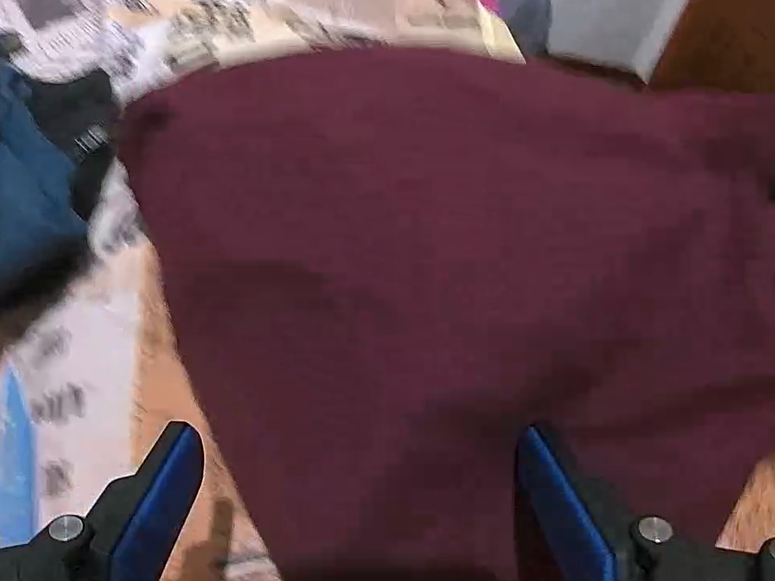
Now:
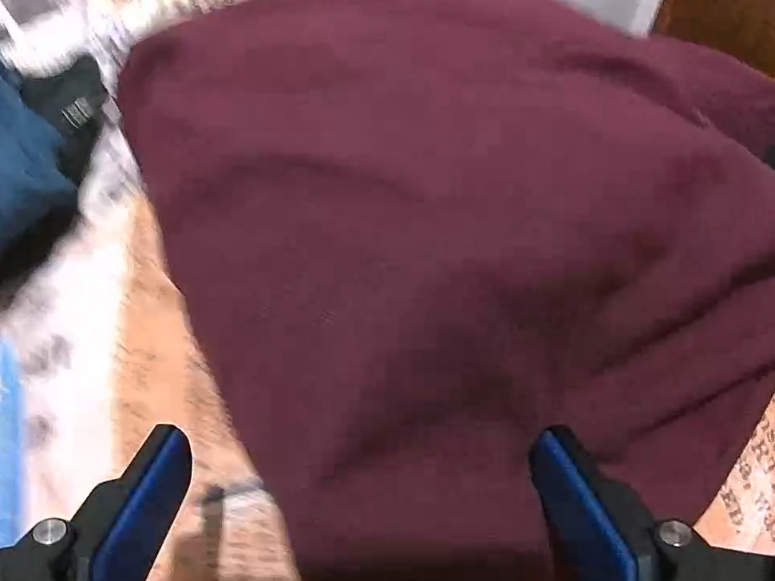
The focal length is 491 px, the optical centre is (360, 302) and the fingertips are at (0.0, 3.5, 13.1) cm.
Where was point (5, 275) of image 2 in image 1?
[14, 306]
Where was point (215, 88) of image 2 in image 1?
[228, 151]
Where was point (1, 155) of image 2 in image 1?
[14, 188]
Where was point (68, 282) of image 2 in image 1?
[79, 323]
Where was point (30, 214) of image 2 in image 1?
[42, 252]
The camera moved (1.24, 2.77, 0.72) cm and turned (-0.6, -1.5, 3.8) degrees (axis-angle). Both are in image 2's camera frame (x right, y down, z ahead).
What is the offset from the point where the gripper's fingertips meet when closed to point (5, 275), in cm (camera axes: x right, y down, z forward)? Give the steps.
Match in image 1: (14, 306)
Lens distortion: too large to triangulate
Estimated depth ~ 23.7 cm
Right of the camera ~ -21.2 cm
Down from the camera ~ -1.6 cm
Offset = (right, down, depth) - fingertips = (-21.2, -1.6, 23.7) - (0.0, 3.5, 13.1) = (-21.2, -5.1, 10.6) cm
Would closing now pinch that exact spot? no
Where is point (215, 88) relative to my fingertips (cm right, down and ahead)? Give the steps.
Match in image 1: (228, 151)
Lens distortion: too large to triangulate
Estimated depth ~ 17.1 cm
Right of the camera ~ -5.6 cm
Down from the camera ~ -8.2 cm
Offset = (right, down, depth) - fingertips = (-5.6, -8.2, 17.1) - (0.0, 3.5, 13.1) = (-5.6, -11.7, 4.0) cm
Would closing now pinch that exact spot? no
